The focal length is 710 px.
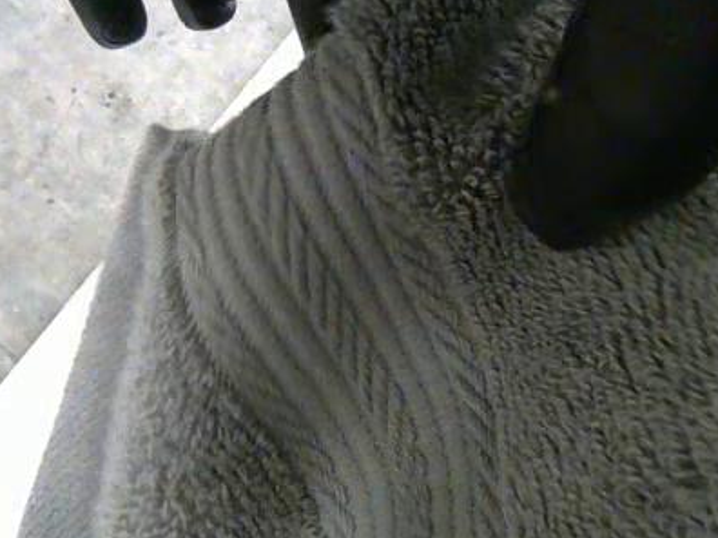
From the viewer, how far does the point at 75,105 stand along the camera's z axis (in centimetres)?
56.9

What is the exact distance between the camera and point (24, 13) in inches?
21.85

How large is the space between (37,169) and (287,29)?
12.03 inches

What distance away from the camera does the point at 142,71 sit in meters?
0.612

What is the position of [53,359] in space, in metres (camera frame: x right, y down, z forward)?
(-0.189, 0.056, 0.462)

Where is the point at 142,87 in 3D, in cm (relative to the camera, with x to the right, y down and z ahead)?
(-18.2, -15.4, 60.9)

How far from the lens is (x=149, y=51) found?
62.0 centimetres

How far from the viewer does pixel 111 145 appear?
22.90 inches

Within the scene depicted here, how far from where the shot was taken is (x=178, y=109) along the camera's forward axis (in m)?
0.629

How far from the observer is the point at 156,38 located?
627mm

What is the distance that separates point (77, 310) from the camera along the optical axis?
501 millimetres

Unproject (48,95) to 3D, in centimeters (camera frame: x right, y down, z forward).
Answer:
(-23.6, -13.3, 55.5)

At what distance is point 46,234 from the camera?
1.762 ft
